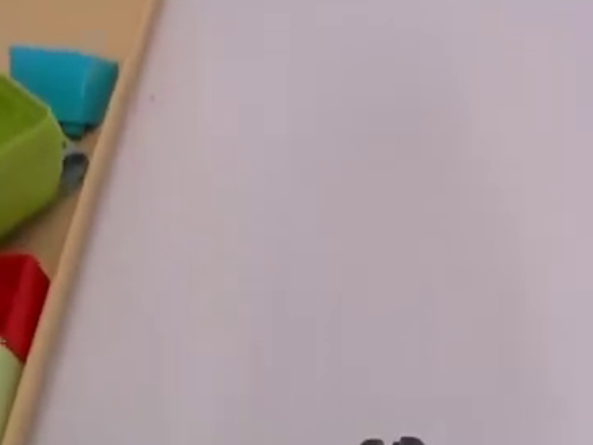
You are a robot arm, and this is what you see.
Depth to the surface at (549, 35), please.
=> About 12.4 in.
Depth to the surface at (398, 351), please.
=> About 8.5 in.
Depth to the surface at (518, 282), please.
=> About 9.0 in.
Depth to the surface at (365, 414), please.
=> About 8.1 in.
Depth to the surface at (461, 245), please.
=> About 9.5 in.
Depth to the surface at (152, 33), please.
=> About 13.3 in.
